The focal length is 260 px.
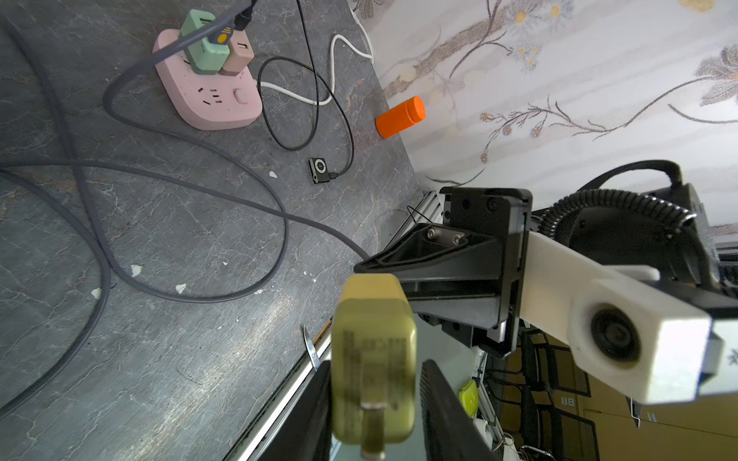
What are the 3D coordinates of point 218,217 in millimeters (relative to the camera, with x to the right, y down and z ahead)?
(-193, -12, 318)

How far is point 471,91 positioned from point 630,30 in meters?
0.299

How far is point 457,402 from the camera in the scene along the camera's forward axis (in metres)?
0.073

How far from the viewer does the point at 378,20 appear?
68.9cm

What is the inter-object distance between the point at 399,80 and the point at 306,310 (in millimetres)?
645

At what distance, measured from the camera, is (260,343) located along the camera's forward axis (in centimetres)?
33.3

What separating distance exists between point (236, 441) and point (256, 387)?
0.052 meters

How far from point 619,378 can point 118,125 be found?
41.2cm

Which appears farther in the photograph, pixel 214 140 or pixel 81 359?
pixel 214 140

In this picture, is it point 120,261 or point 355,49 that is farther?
point 355,49

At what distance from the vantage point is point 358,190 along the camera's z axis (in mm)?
542

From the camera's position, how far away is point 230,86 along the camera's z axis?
326 millimetres

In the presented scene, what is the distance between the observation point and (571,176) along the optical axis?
25.93 inches

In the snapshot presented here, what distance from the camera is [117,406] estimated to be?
227 mm

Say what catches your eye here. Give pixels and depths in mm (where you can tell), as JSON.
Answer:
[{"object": "pink power strip", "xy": [216, 99], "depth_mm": 309}, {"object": "charger", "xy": [373, 319]}]

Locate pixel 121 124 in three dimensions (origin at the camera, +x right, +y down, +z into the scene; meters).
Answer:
(-0.257, -0.098, 0.261)

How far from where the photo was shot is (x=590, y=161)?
624mm

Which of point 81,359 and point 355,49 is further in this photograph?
point 355,49
